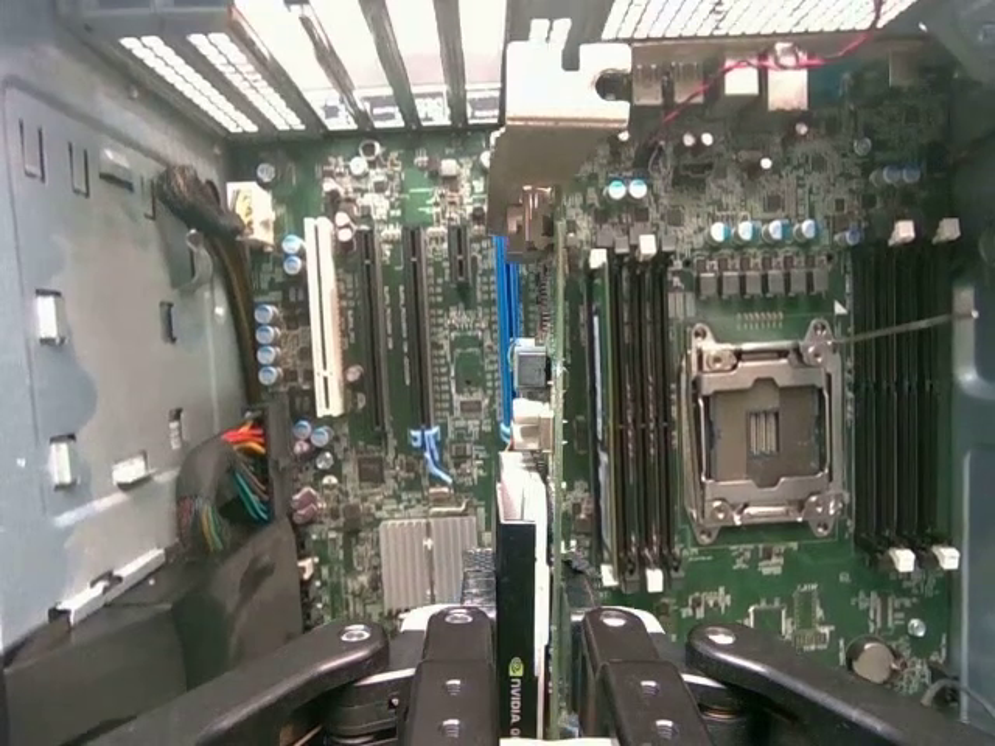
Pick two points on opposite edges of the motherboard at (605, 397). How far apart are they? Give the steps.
Physical size ≈ 30.4 cm
Edge pixels: (292, 419), (948, 375)
Apparent size = √((948 − 292)² + (419 − 375)²) = 657 px
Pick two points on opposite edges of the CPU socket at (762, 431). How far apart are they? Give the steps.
Physical size ≈ 8.3 cm
Edge pixels: (759, 343), (766, 523)
Apparent size = √((766 − 759)² + (523 − 343)²) = 180 px
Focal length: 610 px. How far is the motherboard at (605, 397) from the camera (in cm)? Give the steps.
Depth = focal length × physical size / apparent size = 610 × 30.4 / 657 = 28.2 cm
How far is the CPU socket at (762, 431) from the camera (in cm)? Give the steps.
Depth = focal length × physical size / apparent size = 610 × 8.3 / 180 = 28.1 cm
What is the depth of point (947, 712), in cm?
29.0
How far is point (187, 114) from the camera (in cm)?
23.4
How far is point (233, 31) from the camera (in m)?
0.178
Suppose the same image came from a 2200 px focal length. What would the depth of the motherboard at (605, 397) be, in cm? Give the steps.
Depth = focal length × physical size / apparent size = 2200 × 30.4 / 657 = 101.8 cm
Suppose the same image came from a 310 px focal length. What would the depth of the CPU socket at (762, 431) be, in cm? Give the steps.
Depth = focal length × physical size / apparent size = 310 × 8.3 / 180 = 14.3 cm
